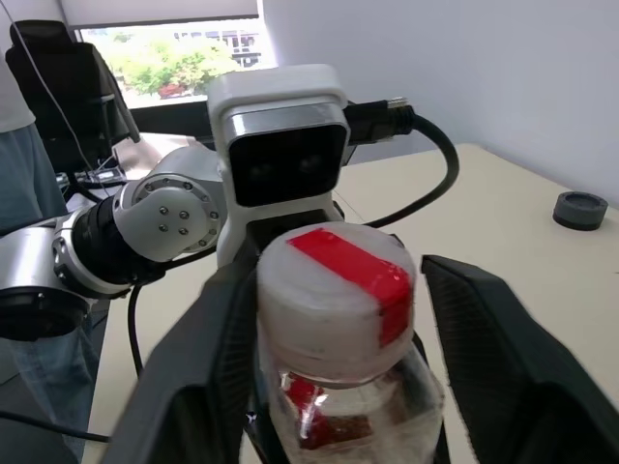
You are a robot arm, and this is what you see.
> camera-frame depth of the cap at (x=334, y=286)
Approximately 8 centimeters.
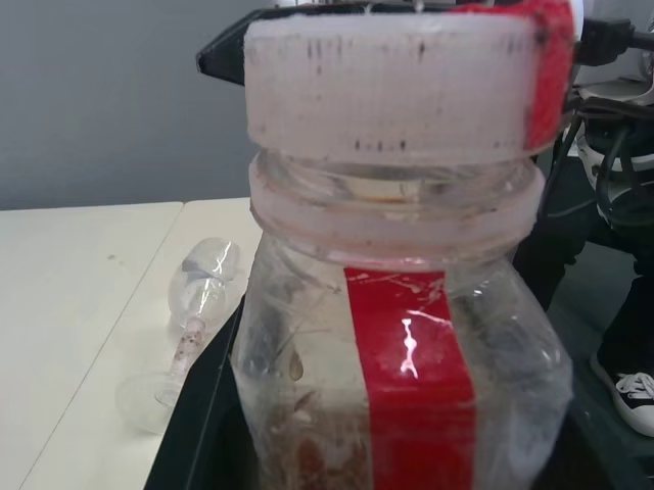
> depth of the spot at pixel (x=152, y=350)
Approximately 35 centimeters.
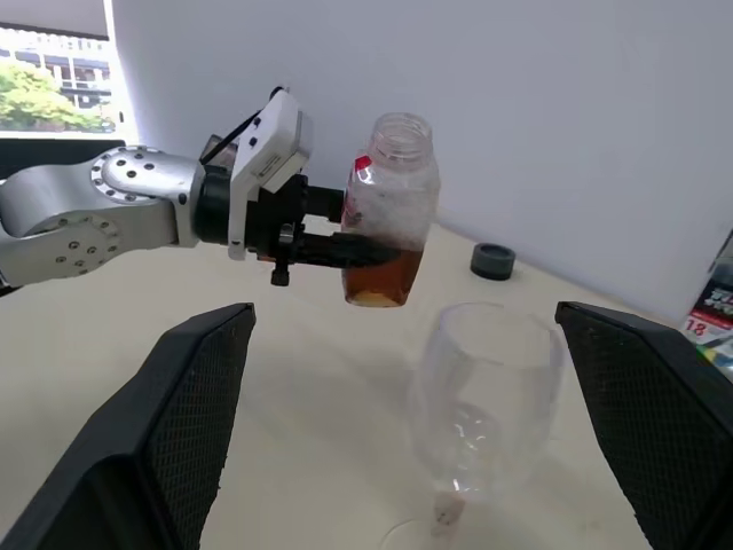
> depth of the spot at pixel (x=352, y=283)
Approximately 33 centimeters.
